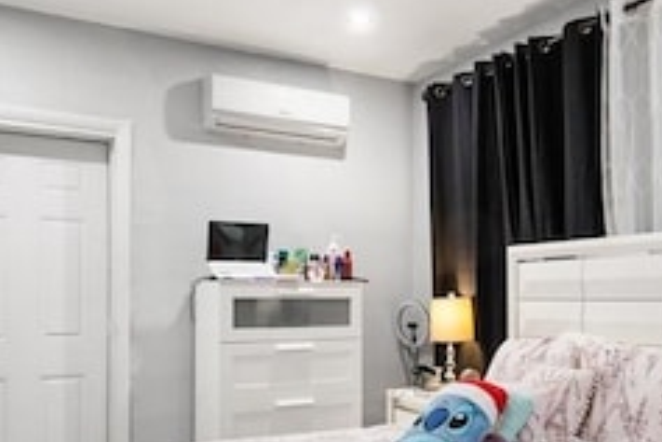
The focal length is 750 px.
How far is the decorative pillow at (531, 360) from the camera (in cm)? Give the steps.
Endpoints: (489, 363), (577, 357)
True size ~ 37.2 cm
Size in the image = sqrt((577 - 489)**2 + (363 - 357)**2) = 88 px
Depth = focal length * true size / size in the image = 750 * 37.2 / 88 = 317.0 cm
